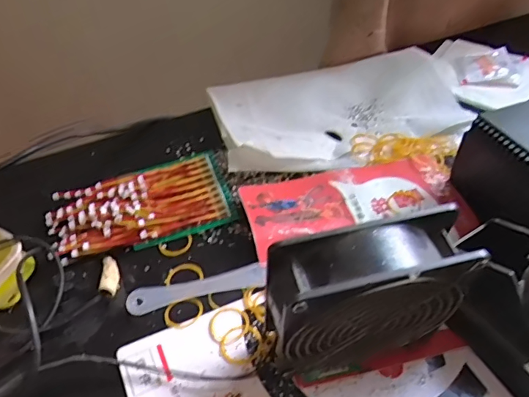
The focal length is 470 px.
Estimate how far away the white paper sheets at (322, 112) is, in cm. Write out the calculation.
Edges: (227, 161), (475, 114)
True span ~ 28.3 cm
Span in the image = sqrt((475 - 227)**2 + (161 - 114)**2) = 252 px
Depth = focal length * true span / span in the image = 470 * 28.3 / 252 = 52.8 cm
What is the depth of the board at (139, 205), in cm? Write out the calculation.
Edges: (47, 233), (227, 185)
True span ~ 17.8 cm
Span in the image = sqrt((227 - 47)**2 + (233 - 185)**2) = 186 px
Depth = focal length * true span / span in the image = 470 * 17.8 / 186 = 45.0 cm
